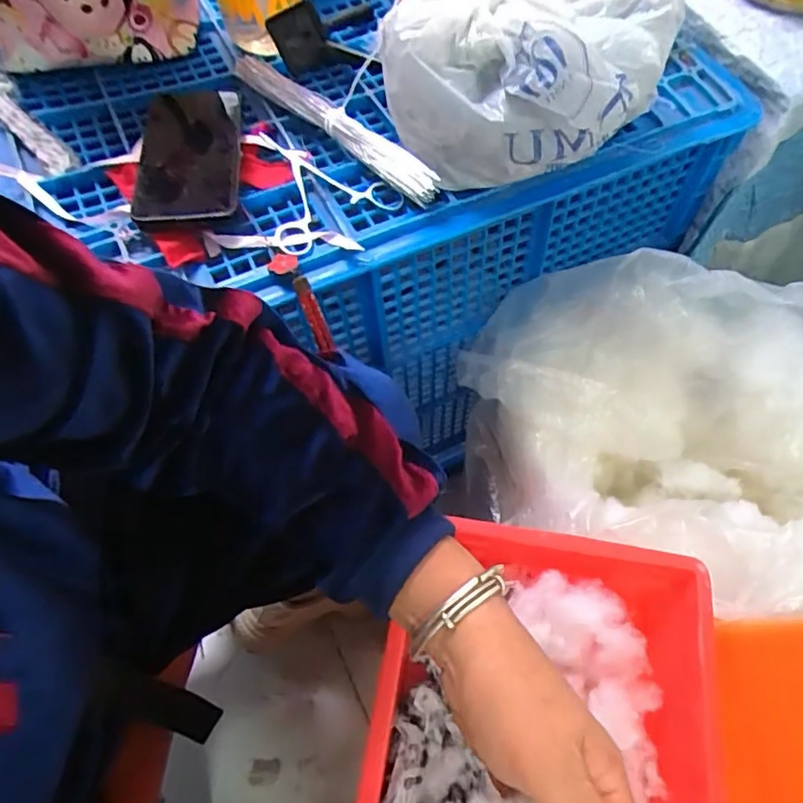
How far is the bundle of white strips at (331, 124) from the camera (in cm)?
50.5
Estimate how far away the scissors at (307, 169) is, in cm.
49.4
